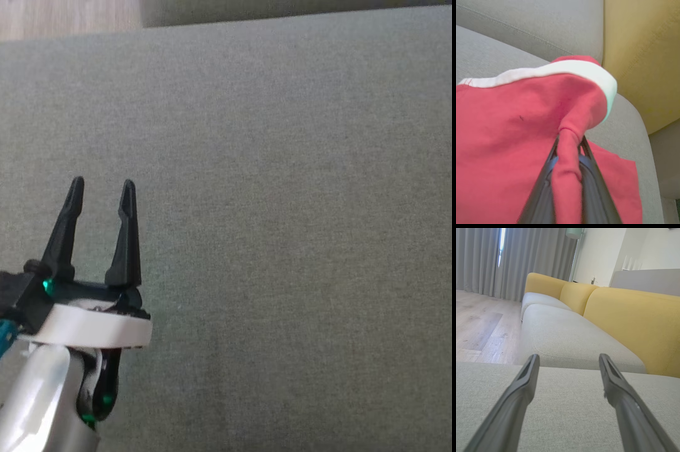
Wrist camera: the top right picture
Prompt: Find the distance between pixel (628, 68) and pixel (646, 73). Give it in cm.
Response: Best guess: 4.9 cm.

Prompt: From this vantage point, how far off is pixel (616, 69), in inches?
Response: It's 18.2 in away.

